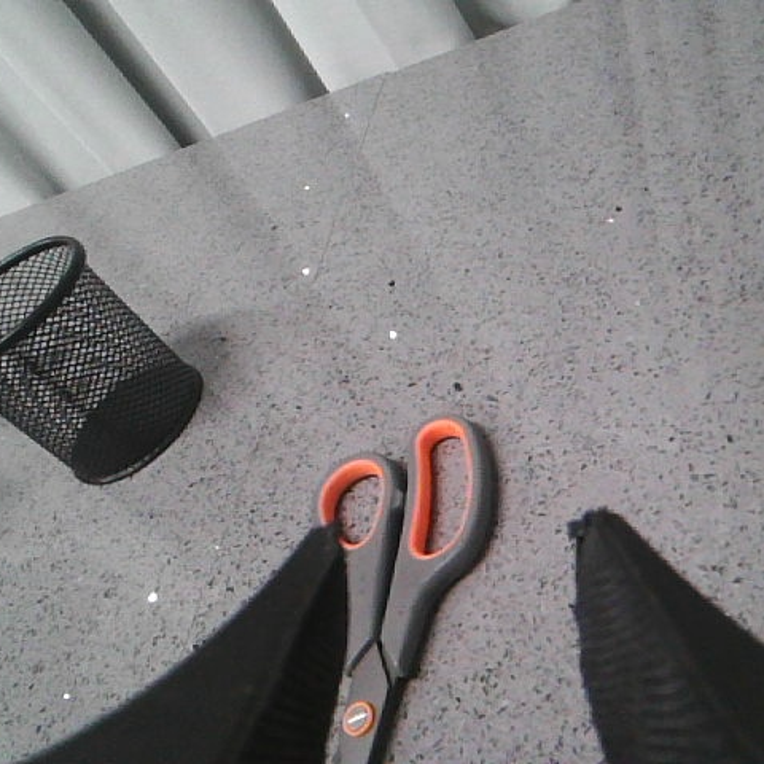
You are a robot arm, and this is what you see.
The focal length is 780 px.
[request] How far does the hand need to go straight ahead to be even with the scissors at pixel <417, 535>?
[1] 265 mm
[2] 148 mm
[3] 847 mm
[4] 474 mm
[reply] [2]
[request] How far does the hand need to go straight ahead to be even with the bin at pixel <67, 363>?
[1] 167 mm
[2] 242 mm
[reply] [2]
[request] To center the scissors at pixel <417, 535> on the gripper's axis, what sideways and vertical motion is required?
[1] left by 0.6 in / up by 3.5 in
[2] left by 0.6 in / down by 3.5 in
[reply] [2]
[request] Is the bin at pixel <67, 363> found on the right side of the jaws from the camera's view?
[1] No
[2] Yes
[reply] [1]
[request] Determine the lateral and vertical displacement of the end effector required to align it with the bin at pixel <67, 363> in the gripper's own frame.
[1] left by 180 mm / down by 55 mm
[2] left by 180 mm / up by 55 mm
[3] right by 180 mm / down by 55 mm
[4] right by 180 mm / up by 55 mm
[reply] [1]
